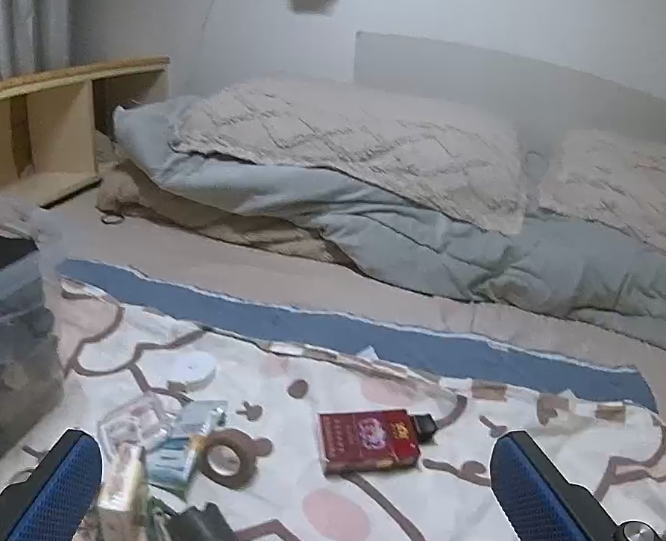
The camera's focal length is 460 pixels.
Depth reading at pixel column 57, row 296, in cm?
40

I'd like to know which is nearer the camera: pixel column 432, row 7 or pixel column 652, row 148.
pixel column 652, row 148

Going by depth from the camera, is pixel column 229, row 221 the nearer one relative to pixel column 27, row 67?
Yes.

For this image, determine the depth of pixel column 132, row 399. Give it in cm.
45

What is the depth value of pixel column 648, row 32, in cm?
86

